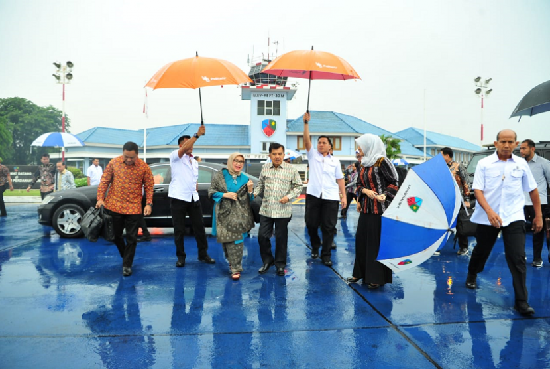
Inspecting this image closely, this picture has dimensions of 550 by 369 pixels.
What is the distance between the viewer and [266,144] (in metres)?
36.8

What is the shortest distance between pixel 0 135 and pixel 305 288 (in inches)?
2145

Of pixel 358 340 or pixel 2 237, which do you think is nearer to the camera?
pixel 358 340

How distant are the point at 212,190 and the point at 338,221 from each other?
20.3 feet

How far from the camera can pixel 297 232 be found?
894cm

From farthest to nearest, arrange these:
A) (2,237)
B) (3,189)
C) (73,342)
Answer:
(3,189)
(2,237)
(73,342)

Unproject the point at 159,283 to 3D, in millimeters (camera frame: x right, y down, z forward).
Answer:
(-1434, 1221, 4949)

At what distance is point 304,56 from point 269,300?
10.8ft

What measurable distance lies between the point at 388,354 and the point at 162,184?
19.6ft

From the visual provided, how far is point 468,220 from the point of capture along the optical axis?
627 cm

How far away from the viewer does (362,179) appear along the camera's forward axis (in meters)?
4.80

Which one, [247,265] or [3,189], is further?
[3,189]

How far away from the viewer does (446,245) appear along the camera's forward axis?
7508 millimetres

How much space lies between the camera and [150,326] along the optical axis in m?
3.56

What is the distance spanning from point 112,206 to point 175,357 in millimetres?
2768

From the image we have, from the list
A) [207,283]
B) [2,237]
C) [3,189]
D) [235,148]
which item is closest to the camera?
[207,283]

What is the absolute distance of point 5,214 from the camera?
463 inches

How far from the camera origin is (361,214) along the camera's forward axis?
189 inches

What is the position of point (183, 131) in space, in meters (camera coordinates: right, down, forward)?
(-8.95, -5.24, 39.19)

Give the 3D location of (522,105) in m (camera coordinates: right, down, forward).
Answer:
(3.93, -1.25, 6.33)

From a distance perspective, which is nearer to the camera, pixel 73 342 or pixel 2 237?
pixel 73 342

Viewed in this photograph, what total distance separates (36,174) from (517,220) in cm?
1224

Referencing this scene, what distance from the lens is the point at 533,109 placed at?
6.98 metres
